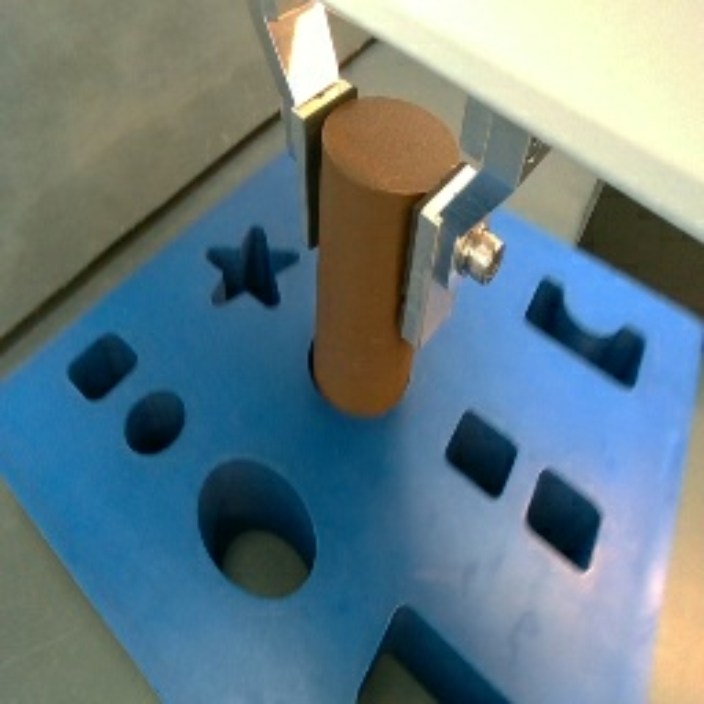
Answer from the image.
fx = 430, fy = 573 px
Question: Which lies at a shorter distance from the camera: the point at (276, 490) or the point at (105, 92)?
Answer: The point at (276, 490)

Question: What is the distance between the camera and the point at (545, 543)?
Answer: 179 millimetres

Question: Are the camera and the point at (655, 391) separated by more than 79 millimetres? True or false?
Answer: True

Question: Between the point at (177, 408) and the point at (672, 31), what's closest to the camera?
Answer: The point at (672, 31)

